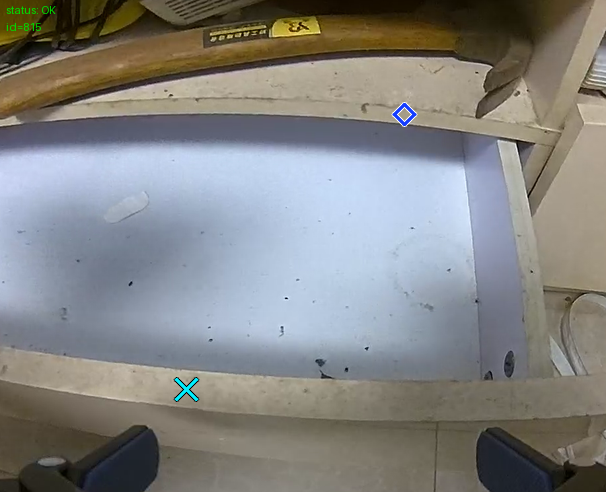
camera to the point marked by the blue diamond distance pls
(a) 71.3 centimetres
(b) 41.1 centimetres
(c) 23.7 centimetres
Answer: c
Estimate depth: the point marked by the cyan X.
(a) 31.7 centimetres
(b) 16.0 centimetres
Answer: b
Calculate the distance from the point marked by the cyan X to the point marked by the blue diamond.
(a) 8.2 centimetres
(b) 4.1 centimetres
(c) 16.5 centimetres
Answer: c
